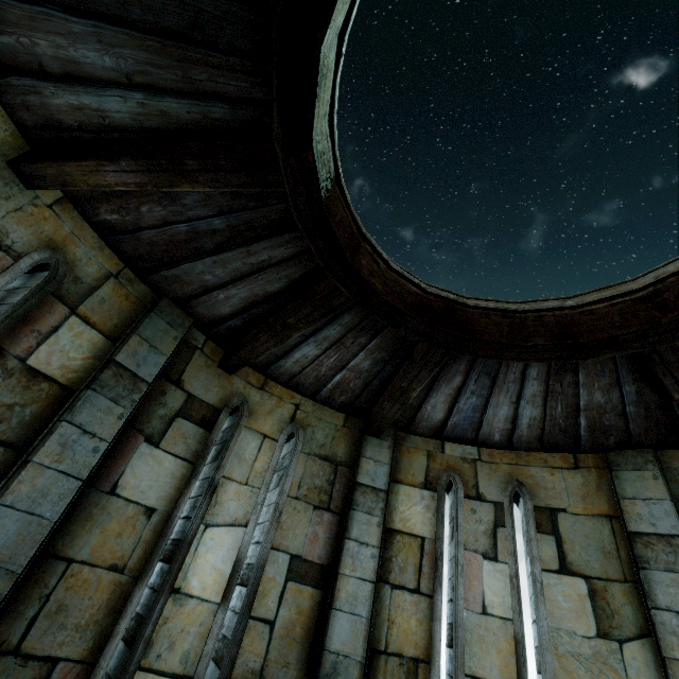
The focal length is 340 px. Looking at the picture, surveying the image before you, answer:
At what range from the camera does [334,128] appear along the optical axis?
2488mm

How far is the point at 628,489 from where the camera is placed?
4.27 metres

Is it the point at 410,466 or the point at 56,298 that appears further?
the point at 410,466

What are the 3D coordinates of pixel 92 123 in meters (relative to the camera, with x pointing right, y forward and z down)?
(-2.00, 2.75, -1.75)

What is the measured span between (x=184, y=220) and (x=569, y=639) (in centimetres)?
604

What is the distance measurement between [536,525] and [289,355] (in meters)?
4.02

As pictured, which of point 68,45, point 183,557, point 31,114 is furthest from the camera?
point 183,557

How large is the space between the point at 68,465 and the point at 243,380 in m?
2.23

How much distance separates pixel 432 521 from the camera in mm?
4785

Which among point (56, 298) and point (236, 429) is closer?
point (56, 298)

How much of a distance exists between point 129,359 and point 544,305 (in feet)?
14.3

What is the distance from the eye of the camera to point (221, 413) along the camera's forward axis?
456 cm

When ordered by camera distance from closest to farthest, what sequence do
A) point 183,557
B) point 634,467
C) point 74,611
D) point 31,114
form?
point 31,114 → point 74,611 → point 183,557 → point 634,467

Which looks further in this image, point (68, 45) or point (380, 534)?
point (380, 534)

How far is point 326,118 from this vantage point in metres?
2.39

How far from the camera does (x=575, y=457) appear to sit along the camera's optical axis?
4.87 metres

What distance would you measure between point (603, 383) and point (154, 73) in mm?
4945

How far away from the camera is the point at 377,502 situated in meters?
4.77

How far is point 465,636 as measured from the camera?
3.98m

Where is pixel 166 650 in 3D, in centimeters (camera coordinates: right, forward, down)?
(-170, 333, 306)

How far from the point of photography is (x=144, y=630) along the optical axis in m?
3.29

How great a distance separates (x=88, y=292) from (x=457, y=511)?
539cm

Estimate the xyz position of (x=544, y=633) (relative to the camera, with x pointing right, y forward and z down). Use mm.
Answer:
(2311, 3822, 3315)
